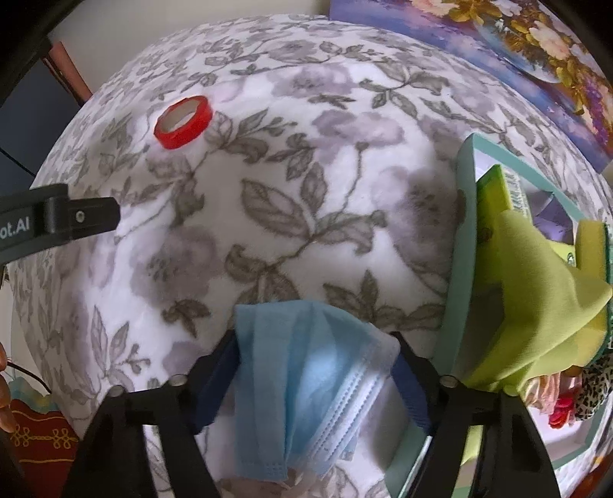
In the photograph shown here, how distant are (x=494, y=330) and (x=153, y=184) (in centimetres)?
26.8

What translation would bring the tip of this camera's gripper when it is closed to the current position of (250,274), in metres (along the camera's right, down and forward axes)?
(-0.035, -0.034, 0.001)

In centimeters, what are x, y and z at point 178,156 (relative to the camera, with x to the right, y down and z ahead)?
(-10.9, -9.4, 15.5)

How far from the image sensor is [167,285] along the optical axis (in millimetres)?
131

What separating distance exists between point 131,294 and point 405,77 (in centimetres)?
30.6

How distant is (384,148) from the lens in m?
0.147

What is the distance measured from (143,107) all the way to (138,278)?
231mm

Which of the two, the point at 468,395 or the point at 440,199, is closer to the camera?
the point at 468,395

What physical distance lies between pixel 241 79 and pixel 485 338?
0.929 feet

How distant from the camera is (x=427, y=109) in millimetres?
158

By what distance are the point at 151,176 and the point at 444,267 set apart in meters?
0.228

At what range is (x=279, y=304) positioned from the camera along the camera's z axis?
105mm

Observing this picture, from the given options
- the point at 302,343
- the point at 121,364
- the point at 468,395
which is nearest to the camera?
the point at 468,395

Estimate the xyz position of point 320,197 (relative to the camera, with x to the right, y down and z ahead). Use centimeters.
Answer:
(0.6, -4.4, 14.0)

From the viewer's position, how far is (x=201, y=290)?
0.426 feet

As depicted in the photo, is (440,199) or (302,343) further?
(440,199)

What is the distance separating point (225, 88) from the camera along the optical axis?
161 mm

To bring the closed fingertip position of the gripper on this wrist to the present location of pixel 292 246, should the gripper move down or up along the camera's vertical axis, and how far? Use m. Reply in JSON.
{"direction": "up", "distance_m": 0.050}

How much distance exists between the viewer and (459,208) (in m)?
0.128

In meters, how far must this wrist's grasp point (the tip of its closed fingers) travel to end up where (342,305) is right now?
0.024

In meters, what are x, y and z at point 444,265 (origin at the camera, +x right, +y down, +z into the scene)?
(0.081, -0.003, 0.127)

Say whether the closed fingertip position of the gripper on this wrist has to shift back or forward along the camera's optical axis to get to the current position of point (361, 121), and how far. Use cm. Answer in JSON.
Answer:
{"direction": "forward", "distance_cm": 2.5}

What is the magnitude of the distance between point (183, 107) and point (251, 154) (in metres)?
0.105

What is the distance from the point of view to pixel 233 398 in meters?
0.115

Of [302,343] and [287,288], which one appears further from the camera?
[287,288]

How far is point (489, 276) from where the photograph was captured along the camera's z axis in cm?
9.4

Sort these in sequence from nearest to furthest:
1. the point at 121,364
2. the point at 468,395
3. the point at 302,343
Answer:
the point at 468,395 → the point at 302,343 → the point at 121,364
